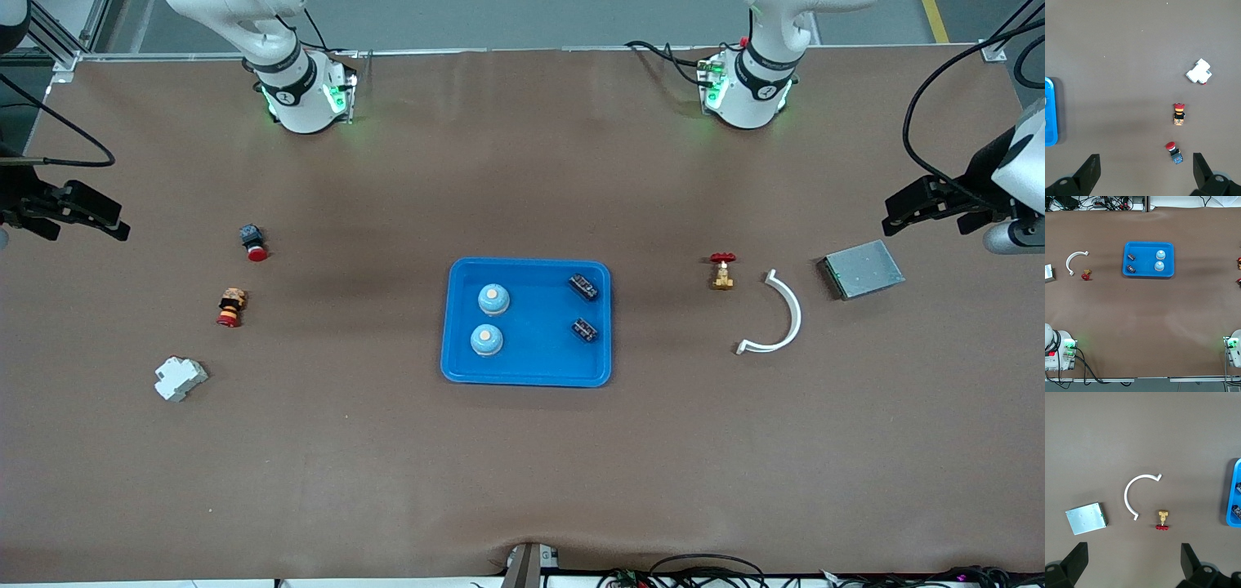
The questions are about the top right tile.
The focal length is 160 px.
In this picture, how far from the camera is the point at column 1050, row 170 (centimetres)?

Its depth is about 68.0 centimetres.

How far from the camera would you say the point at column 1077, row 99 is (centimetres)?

Its depth is about 63.0 centimetres.

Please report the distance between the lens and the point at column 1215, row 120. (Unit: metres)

Around 0.573 metres.

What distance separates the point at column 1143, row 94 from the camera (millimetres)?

Looks like 595 millimetres.

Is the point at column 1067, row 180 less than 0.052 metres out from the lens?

Nope

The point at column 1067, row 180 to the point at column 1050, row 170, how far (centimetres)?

Around 70.1 centimetres.

